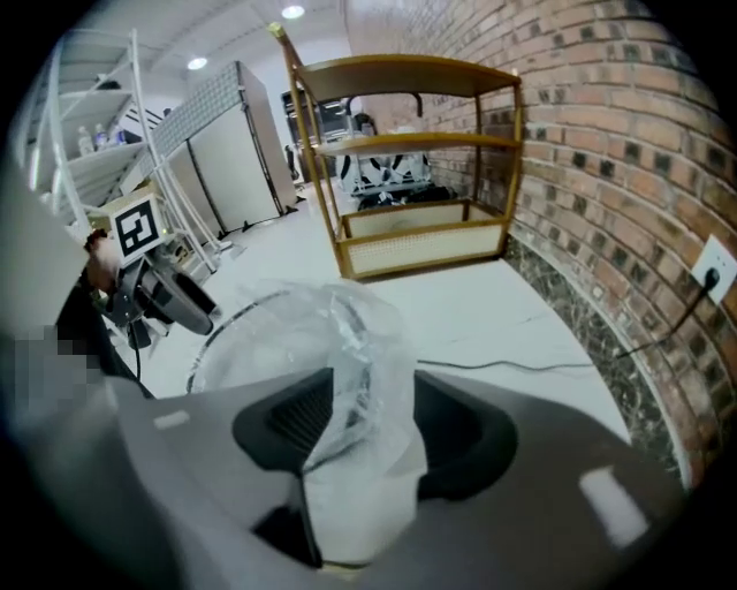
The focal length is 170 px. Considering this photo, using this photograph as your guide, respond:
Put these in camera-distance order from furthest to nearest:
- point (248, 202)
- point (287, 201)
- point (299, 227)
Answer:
point (287, 201) > point (248, 202) > point (299, 227)

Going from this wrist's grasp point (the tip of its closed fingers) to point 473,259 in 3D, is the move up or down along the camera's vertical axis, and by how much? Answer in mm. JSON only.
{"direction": "up", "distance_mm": 176}

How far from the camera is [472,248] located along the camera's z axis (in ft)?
1.898

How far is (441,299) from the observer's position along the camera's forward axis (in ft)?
1.757

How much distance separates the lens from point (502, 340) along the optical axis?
39.0 cm

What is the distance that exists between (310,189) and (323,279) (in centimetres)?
323.0

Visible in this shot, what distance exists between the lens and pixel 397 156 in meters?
1.061

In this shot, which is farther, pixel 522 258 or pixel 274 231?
pixel 274 231

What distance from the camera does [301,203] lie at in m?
2.163

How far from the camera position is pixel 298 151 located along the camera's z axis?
3.936 meters

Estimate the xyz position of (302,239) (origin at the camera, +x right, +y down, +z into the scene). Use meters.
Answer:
(-0.459, -0.338, 1.103)

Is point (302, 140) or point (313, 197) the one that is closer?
point (302, 140)

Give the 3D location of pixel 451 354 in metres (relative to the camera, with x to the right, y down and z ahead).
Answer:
(0.201, 0.161, 0.394)

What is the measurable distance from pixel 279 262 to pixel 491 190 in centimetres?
112.2

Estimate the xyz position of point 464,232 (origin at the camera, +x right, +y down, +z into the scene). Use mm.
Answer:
(320, -195, 537)

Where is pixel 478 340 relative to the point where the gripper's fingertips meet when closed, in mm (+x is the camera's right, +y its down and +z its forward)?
(291, 82, 301)

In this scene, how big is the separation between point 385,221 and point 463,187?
518 mm

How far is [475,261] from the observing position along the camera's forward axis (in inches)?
25.87

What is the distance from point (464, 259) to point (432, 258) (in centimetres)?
18.8

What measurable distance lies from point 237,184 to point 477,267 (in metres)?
2.264

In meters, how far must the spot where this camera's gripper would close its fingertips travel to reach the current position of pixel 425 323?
0.407

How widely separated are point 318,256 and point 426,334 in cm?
66.6

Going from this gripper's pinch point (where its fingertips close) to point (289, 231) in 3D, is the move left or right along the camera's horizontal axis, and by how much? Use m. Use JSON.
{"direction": "left", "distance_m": 0.649}

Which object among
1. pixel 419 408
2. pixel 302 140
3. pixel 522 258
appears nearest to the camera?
pixel 419 408

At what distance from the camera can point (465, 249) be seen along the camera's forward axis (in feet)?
1.904

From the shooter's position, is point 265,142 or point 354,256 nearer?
point 354,256

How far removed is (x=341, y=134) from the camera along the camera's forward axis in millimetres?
3855
